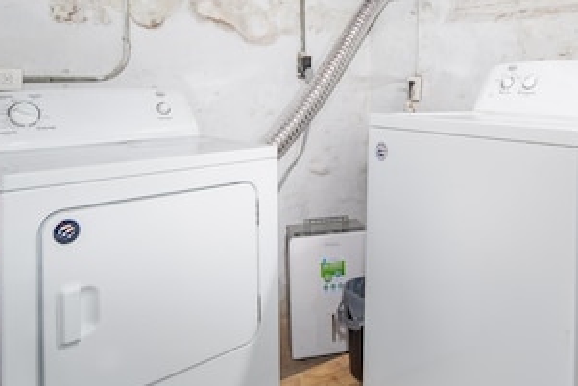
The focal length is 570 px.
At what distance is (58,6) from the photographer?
209 cm

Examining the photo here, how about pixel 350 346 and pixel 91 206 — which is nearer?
pixel 91 206

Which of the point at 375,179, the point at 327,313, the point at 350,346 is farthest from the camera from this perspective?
the point at 327,313

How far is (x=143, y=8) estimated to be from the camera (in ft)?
7.37

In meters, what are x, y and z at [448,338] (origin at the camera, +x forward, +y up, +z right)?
(1.46, -0.39, 0.43)

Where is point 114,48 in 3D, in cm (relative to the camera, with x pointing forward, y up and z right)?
(219, 52, -61)

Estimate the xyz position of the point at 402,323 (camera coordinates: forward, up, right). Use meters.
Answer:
(1.61, -0.38, 0.34)

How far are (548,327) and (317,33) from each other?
186 cm

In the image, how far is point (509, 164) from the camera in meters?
1.26

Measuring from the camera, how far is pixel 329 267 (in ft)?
7.96

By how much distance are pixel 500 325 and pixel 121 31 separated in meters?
1.69

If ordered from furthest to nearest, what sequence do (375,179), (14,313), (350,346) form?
(350,346)
(375,179)
(14,313)

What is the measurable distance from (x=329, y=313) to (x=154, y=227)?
43.4 inches

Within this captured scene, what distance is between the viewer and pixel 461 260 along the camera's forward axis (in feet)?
4.60

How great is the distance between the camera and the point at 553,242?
116cm

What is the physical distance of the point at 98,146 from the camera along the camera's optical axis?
1.84m

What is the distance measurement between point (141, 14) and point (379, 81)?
1143 millimetres

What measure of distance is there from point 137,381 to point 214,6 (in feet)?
4.97

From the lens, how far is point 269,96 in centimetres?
256

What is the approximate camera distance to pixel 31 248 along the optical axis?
137 cm

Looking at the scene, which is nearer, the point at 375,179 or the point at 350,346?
the point at 375,179

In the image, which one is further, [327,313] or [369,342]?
[327,313]

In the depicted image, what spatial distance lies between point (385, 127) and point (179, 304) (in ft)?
2.47
